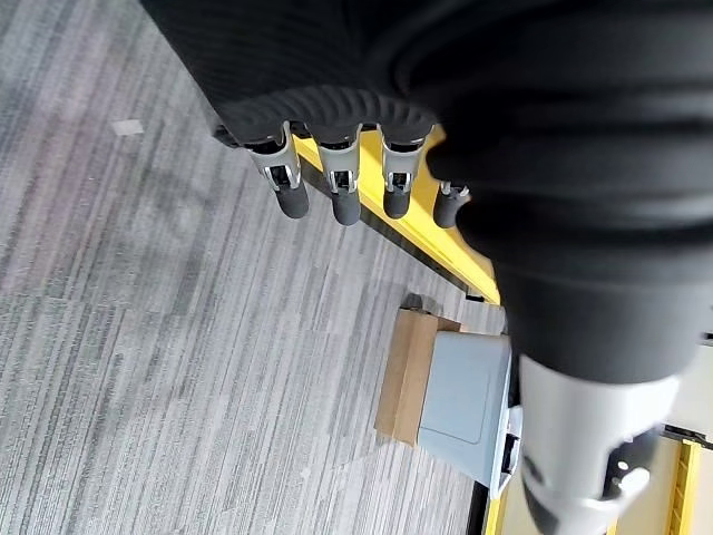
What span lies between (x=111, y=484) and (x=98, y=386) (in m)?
0.16

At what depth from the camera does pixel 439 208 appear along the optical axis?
181 mm

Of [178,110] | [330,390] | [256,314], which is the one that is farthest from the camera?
[330,390]

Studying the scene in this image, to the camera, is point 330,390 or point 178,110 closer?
point 178,110

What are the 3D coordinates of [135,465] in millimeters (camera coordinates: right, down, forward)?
(-359, 279, 549)

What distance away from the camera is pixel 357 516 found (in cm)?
106.8

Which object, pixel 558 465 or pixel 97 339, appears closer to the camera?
pixel 558 465

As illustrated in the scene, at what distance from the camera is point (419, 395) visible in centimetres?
102.0

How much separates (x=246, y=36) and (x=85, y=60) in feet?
1.78

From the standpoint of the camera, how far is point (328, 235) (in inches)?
31.99

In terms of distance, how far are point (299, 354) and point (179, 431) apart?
274 mm

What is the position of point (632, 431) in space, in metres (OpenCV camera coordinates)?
(0.048, 0.026, 0.062)

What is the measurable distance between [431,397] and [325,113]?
100.3cm

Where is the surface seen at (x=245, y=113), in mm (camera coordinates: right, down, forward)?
(-30, -45, 90)

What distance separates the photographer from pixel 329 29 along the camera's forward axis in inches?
2.40

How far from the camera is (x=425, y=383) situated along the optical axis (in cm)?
101.9

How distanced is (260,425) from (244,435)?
3.8cm

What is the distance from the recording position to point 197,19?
0.207 feet

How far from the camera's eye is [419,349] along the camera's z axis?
1.05m

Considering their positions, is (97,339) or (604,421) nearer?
(604,421)

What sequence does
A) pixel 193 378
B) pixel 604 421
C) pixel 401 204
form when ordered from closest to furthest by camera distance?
pixel 604 421 → pixel 401 204 → pixel 193 378

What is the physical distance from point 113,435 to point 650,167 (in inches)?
26.33

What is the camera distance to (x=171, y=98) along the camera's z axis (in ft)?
1.68
